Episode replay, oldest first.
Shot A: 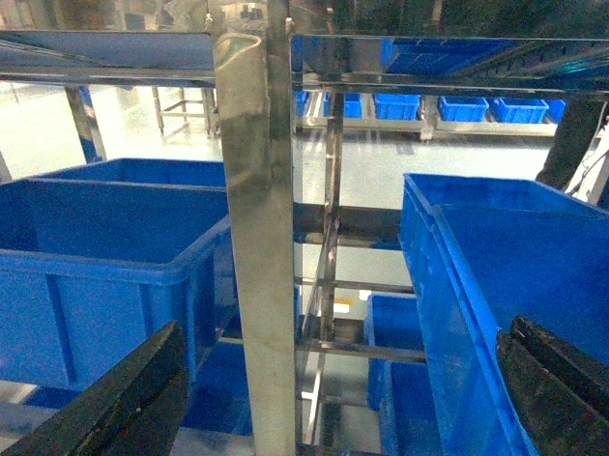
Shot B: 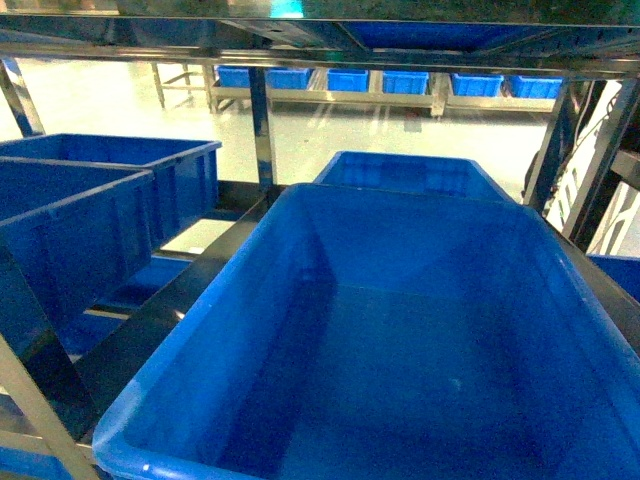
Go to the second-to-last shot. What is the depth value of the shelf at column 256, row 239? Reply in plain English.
Its depth is about 227 millimeters.
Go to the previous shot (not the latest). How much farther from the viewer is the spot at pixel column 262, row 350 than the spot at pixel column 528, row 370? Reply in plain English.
By about 184 millimeters.
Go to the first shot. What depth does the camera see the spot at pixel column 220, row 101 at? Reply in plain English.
About 196 millimeters from the camera.
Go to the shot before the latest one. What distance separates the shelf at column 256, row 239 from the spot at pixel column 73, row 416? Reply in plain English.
163 millimeters
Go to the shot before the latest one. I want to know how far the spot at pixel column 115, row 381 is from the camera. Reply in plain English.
Maybe 75 millimeters.
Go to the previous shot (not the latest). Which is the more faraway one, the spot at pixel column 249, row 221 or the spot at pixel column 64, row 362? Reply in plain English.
The spot at pixel column 64, row 362 is deeper.
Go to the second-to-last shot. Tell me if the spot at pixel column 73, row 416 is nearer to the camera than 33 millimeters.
nope
